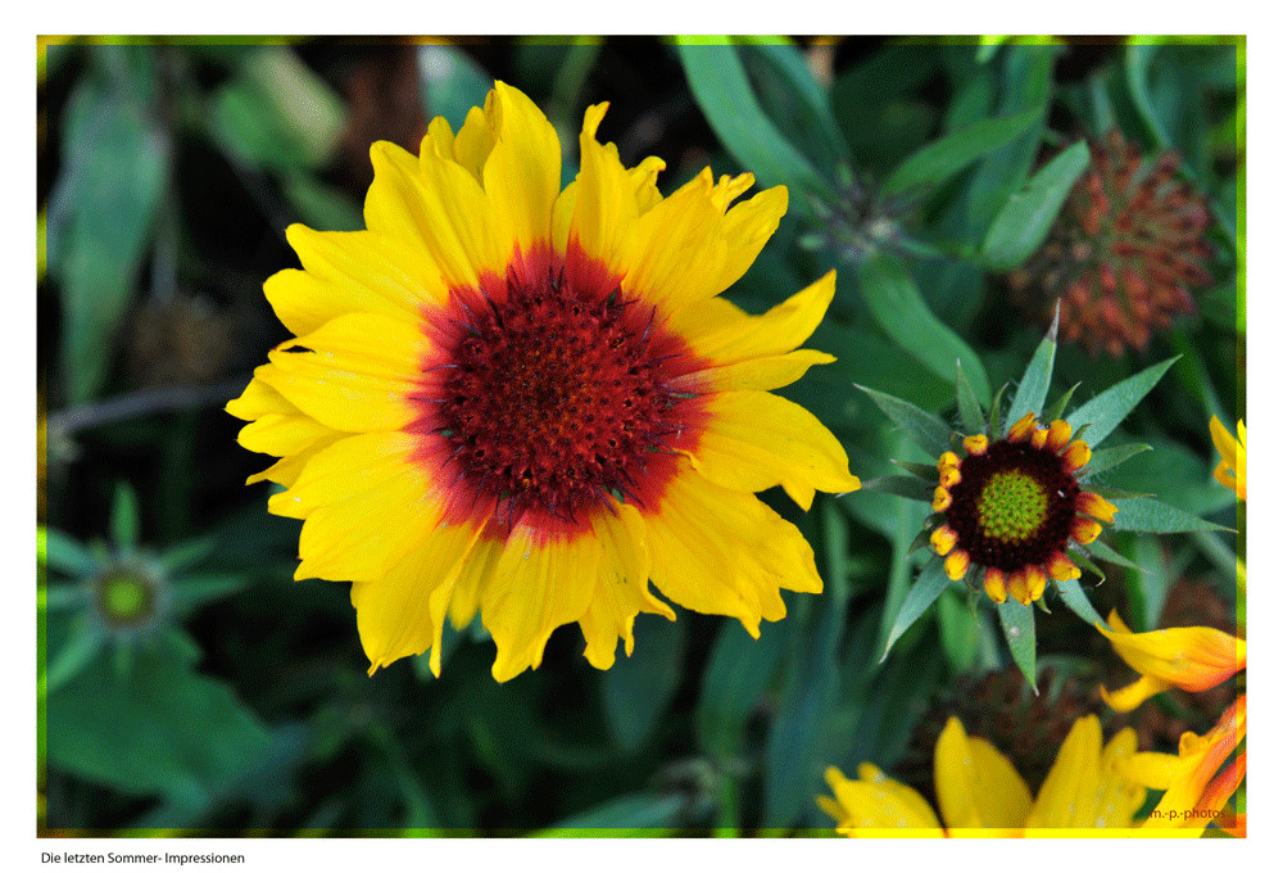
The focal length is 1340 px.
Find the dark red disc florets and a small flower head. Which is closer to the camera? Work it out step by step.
Dark red disc florets: pixel (552, 397), depth ~ 16.4 cm
Small flower head: pixel (1119, 252), depth ~ 18.6 cm
Compare the depths: 16.4 < 18.6
Closer: dark red disc florets
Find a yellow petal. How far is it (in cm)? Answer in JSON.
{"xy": [352, 279], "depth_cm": 15.7}
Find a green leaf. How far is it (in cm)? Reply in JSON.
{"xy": [103, 211], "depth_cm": 25.7}
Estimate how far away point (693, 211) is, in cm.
15.4
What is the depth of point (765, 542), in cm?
15.9
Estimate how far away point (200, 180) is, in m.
0.272
